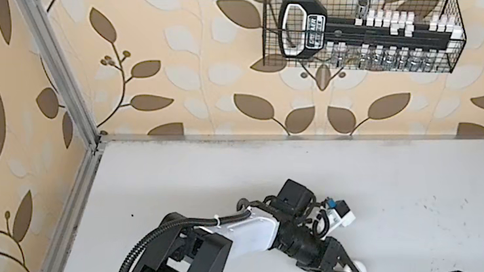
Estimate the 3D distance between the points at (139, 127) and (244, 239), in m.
0.707
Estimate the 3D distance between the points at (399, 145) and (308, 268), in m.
0.477
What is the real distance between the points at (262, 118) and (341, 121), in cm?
20.1
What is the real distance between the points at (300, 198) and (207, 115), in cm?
46.2
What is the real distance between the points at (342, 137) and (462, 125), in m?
0.307
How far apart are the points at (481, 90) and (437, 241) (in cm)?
38.8
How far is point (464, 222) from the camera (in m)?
1.064
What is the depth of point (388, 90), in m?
1.156
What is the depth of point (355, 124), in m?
1.239
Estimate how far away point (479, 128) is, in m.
1.243
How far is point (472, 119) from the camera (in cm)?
121.8
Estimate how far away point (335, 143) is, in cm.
123.6
